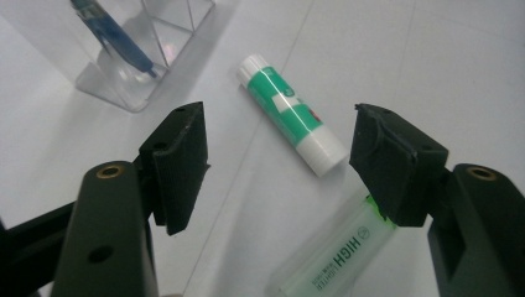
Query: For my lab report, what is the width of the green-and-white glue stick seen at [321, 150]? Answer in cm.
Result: 2.2 centimetres, roughly.
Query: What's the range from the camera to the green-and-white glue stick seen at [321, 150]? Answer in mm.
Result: It's roughly 168 millimetres from the lens.
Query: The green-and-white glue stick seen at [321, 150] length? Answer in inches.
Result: I'd guess 3.7 inches.
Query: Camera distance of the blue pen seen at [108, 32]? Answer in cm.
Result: Depth: 13.8 centimetres.
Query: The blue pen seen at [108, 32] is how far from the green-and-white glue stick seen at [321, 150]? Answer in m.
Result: Roughly 0.135 metres.
